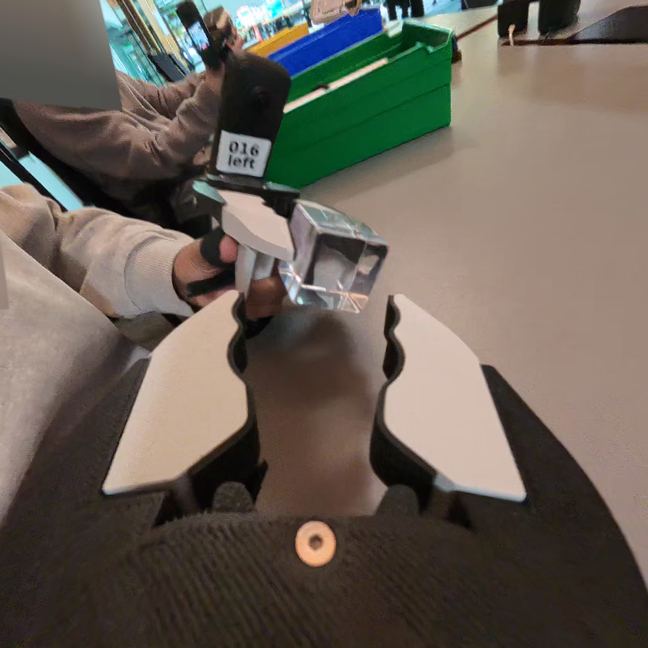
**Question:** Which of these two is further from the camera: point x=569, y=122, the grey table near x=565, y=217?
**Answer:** Point x=569, y=122 is deeper.

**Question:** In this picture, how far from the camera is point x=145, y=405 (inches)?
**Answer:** Maybe 3.0 in.

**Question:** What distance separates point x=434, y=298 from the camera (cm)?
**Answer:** It's about 25.8 cm away.

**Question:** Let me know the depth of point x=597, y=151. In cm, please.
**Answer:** Its depth is about 30.0 cm.

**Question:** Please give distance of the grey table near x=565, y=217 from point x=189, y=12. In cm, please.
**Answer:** Looks like 94.5 cm.

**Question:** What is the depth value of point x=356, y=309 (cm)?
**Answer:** Estimated at 16.2 cm.

